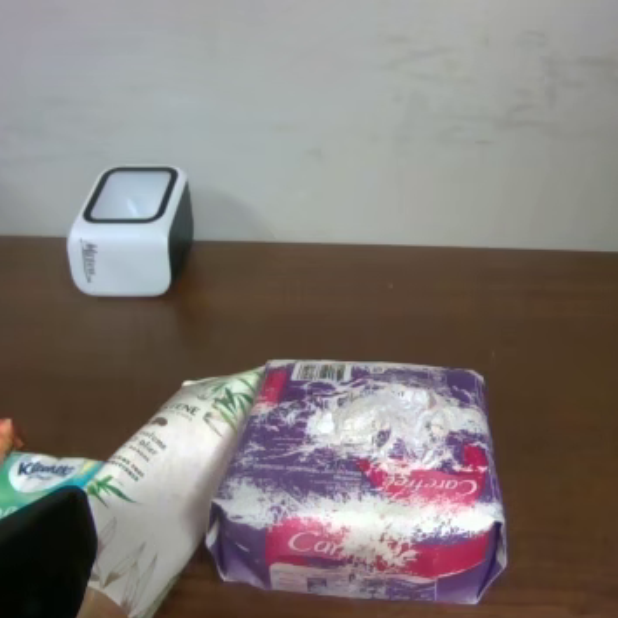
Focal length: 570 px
Query: Fingertips to the purple pack, what's the distance, in millimeters?
Result: 154 millimetres
